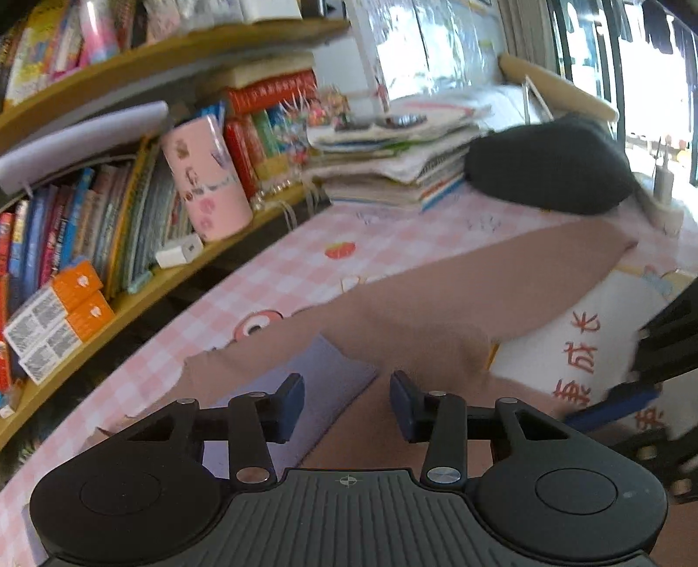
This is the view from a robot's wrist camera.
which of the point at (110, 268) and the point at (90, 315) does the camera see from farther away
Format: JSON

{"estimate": "point at (110, 268)"}

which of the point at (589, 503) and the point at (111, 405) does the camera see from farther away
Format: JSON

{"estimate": "point at (111, 405)"}

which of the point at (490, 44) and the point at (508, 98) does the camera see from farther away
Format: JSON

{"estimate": "point at (490, 44)"}

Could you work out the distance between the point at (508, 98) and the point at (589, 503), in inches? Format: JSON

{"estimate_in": 80.3}

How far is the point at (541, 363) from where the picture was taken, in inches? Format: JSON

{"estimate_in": 7.5}

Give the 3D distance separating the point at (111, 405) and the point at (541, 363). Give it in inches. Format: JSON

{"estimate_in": 14.9}

